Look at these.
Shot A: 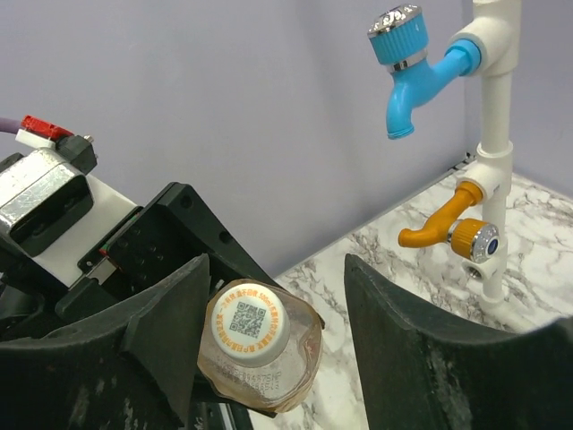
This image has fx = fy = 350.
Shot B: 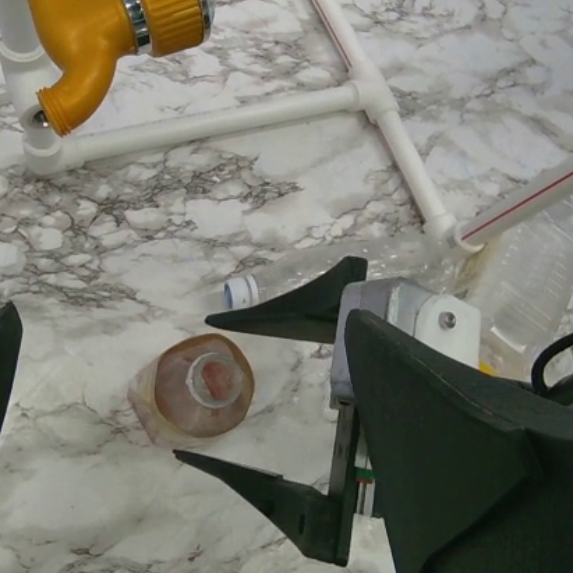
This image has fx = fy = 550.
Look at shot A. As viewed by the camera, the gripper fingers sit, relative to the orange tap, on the left.
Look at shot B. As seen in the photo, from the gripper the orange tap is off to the left.
